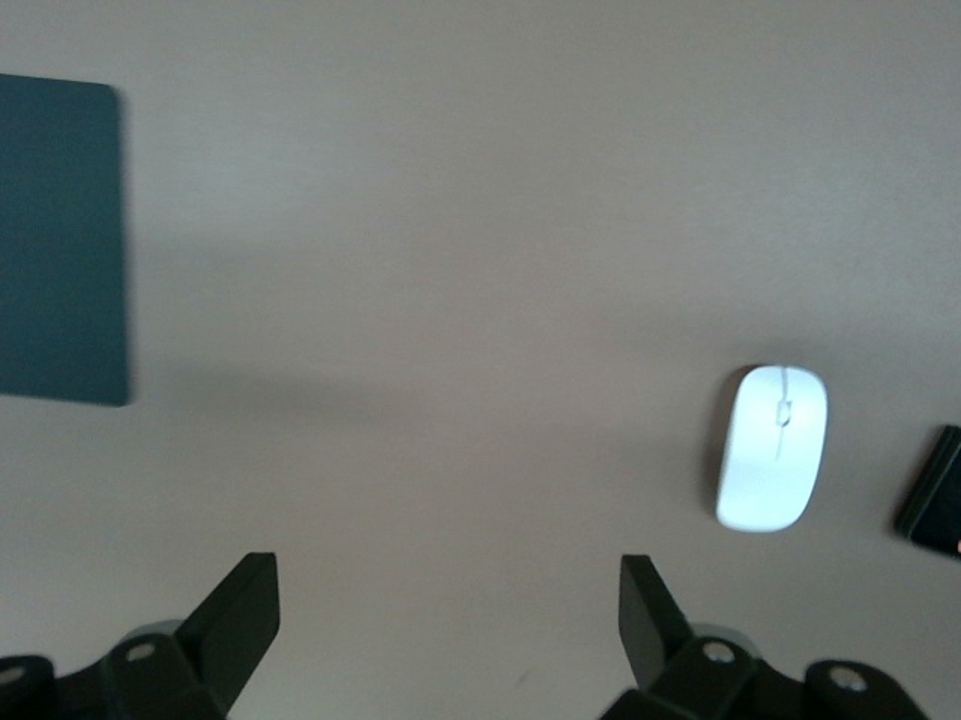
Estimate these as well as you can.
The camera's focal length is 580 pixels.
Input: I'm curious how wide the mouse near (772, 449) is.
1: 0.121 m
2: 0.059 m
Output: 2
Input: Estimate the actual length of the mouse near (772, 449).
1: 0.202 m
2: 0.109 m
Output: 2
